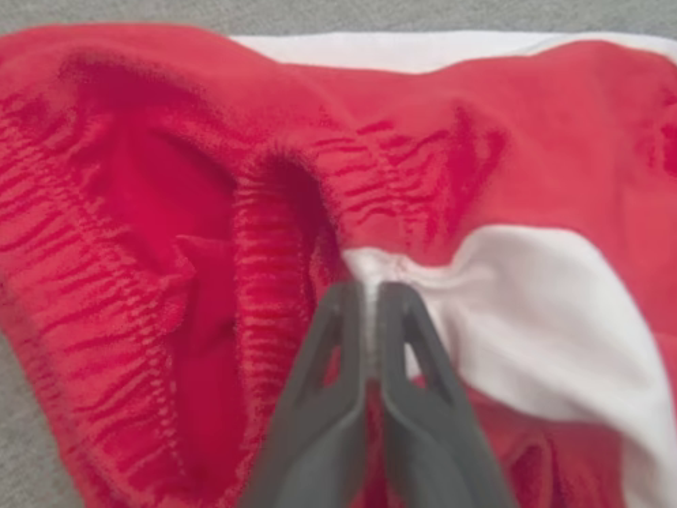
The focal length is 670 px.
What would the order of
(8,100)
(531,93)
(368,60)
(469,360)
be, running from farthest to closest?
(368,60) → (531,93) → (8,100) → (469,360)

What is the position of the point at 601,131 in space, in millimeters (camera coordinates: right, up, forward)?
(60, 28, 148)

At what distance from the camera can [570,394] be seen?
0.09 m

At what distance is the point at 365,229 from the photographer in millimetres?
107

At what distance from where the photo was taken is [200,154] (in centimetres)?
12.8

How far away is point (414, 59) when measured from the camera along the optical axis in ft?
0.59

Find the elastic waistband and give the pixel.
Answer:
(44, 196)

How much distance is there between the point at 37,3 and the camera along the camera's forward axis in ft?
0.59

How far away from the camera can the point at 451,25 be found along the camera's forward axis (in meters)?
0.20

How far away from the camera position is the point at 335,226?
0.11 metres

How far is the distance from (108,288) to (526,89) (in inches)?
3.85

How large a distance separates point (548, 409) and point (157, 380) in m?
0.07

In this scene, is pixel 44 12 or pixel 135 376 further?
pixel 44 12

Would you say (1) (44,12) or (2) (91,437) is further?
(1) (44,12)

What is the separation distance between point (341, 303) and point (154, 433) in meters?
0.04

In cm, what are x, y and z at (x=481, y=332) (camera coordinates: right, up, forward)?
(2.2, -1.2, 9.9)

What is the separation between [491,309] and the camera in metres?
0.10

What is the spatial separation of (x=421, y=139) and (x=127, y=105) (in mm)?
54
